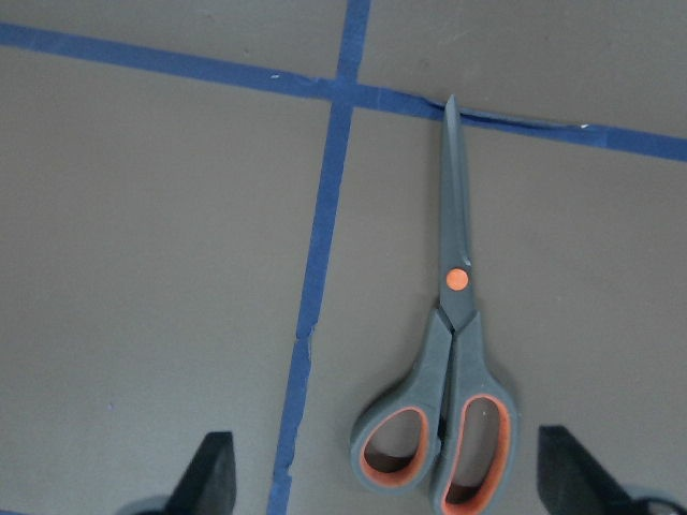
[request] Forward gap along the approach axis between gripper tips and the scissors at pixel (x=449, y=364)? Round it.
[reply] Approximately 8 centimeters.
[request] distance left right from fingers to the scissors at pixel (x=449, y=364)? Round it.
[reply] 4 centimeters right, approximately.
